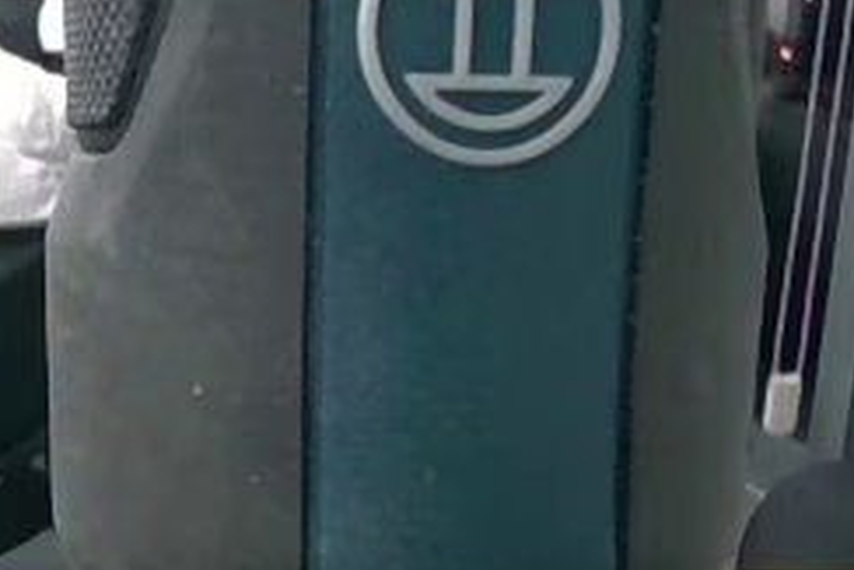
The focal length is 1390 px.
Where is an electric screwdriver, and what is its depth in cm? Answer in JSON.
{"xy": [404, 232], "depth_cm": 6.4}
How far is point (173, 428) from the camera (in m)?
0.069
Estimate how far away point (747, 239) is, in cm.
7.1
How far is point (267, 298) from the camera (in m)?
0.066
